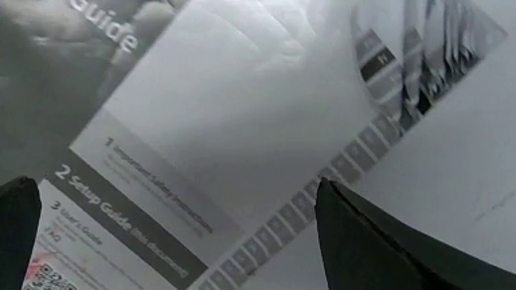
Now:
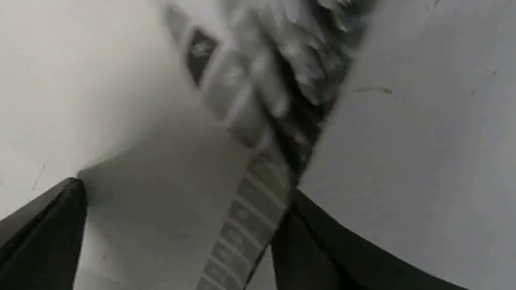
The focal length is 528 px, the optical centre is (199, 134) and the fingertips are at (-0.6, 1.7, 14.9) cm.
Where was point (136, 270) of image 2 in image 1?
[228, 192]
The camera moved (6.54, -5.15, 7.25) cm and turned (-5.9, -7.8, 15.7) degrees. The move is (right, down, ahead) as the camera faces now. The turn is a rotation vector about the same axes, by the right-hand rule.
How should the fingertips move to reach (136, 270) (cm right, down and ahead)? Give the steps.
Same point in image 1: (228, 192)
Lens distortion: small
Without the rotation = (228, 192) rotated by (5.9, 7.8, -15.7) degrees = (307, 119)
Parallax in x = 307 - 136 = 171 px
Pixels from centre = 307 - 199 = 108 px
Depth = (focal length * move right - pixels from centre * move ahead) / parallax = (528 * 6.54 - 108 * 7.25) / 171 = (3453.12 - 783) / 171 = 2670.12 / 171 = 15.6 cm
Right of the camera = (x - centre x) * depth / focal length = (136 - 199) * 15.6 / 528 = -1.9 cm
Down from the camera = (y - centre y) * depth / focal length = (270 - 134) * 15.6 / 528 = 4.0 cm
From the fingertips = (right, down, depth) - fingertips = (-1.9, 4.0, 15.6) - (-0.6, 1.7, 14.9) = (-1.3, 2.3, 0.7) cm
Between the fingers? no
